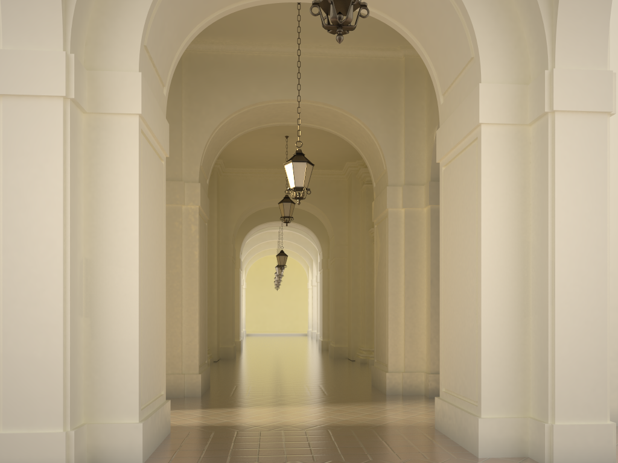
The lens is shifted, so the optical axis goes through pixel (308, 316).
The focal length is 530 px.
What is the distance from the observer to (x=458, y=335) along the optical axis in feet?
20.8

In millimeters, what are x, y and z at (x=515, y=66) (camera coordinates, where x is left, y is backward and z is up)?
(-2228, -5695, 2687)

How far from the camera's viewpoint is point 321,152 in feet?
54.0

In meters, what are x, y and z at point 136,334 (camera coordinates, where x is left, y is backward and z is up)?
(1.77, -5.41, -0.20)

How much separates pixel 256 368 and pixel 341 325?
4.58 metres

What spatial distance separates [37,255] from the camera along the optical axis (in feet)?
16.3

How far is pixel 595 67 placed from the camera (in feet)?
17.5

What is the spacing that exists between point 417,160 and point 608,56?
4.82m

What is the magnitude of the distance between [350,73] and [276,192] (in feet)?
28.3

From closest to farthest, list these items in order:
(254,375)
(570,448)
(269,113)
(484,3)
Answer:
(570,448) → (484,3) → (269,113) → (254,375)

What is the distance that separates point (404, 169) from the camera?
10154mm

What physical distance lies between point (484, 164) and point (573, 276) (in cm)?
149

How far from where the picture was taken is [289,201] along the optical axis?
1478 centimetres

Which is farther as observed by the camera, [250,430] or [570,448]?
[250,430]

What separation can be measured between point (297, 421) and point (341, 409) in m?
1.18

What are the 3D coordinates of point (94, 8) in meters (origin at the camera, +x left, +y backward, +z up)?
(2.18, -5.38, 3.13)

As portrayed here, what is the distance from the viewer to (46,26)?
4950mm

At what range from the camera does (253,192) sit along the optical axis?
18.4 m

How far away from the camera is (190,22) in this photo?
21.2 ft

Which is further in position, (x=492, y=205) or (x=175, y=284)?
(x=175, y=284)

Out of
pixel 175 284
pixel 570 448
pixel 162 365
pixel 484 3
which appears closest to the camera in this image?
pixel 570 448

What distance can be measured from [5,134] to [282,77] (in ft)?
20.5
